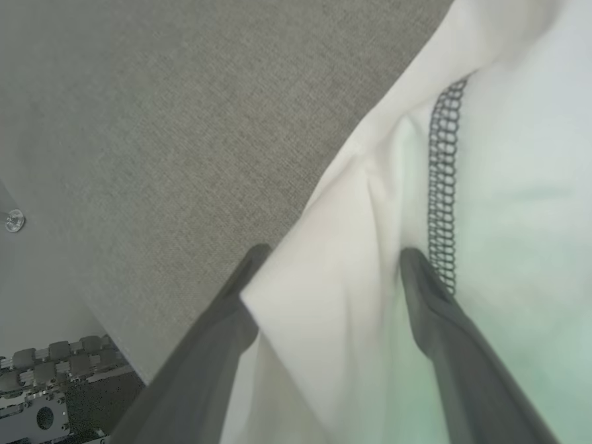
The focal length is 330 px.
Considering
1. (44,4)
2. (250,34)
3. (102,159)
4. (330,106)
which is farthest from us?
(44,4)

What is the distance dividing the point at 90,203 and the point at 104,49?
0.291 feet

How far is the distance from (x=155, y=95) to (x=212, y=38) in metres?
0.04

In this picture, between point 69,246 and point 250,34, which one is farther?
point 69,246

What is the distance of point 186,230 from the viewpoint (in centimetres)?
15.6

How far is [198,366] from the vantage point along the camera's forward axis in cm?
6.8

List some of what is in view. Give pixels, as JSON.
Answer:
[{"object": "zigzag stitching", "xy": [442, 186]}]

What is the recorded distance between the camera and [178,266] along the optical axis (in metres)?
0.16

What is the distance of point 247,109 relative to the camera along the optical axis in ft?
0.50

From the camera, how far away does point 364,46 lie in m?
0.14

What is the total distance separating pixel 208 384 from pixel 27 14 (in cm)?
28.4

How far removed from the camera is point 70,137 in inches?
7.69

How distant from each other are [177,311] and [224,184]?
62 mm

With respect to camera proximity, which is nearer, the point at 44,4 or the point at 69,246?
the point at 69,246

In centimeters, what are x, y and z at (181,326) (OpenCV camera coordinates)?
(-5.1, 4.7, 15.2)

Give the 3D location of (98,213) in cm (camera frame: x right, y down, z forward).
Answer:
(-10.5, -0.4, 18.2)

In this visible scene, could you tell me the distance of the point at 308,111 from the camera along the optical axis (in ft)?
0.46

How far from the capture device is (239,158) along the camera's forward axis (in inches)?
5.92
